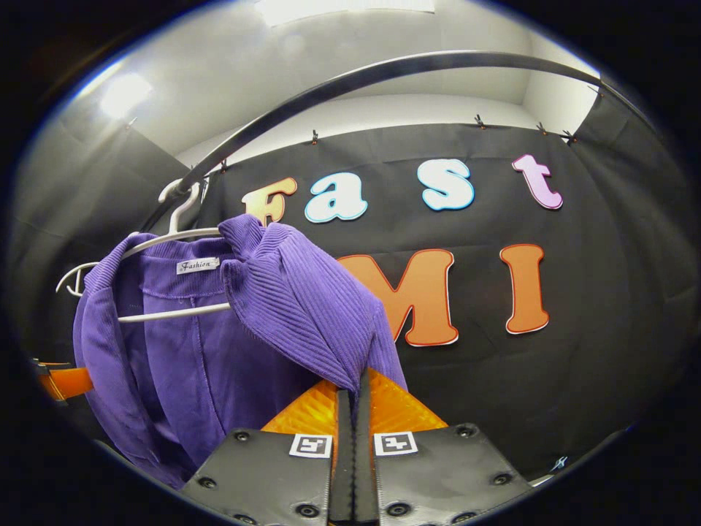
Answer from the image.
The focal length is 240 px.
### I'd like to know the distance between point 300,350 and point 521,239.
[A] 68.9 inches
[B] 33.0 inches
[B] 33.0 inches

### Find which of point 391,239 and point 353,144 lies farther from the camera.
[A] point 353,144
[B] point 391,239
[A] point 353,144

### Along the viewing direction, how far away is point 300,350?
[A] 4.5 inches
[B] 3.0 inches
[A] 4.5 inches

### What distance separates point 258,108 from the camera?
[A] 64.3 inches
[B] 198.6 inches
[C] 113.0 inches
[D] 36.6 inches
[A] 64.3 inches

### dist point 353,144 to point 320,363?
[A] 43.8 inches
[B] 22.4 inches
[A] 43.8 inches

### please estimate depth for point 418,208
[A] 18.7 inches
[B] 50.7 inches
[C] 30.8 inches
[C] 30.8 inches

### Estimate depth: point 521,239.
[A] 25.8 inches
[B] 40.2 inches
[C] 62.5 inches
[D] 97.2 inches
[A] 25.8 inches

